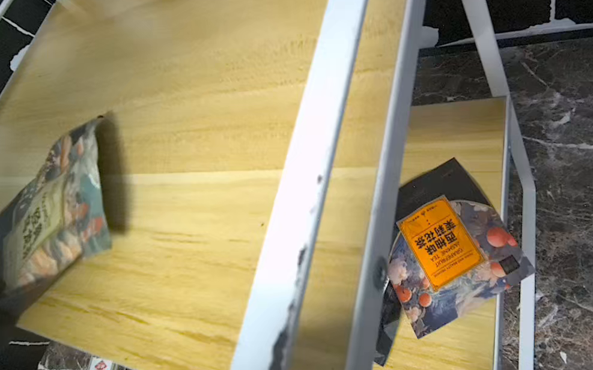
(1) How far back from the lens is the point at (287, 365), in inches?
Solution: Approximately 2.8 in
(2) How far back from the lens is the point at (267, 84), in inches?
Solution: Approximately 5.7 in
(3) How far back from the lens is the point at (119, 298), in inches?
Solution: Approximately 5.6 in
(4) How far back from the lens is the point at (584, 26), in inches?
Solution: Approximately 16.8 in
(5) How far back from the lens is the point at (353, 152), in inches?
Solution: Approximately 4.2 in
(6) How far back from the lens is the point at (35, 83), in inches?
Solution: Approximately 10.2 in
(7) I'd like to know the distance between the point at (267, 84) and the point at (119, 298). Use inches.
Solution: Approximately 3.3 in
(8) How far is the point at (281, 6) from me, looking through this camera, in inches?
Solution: Approximately 6.2 in
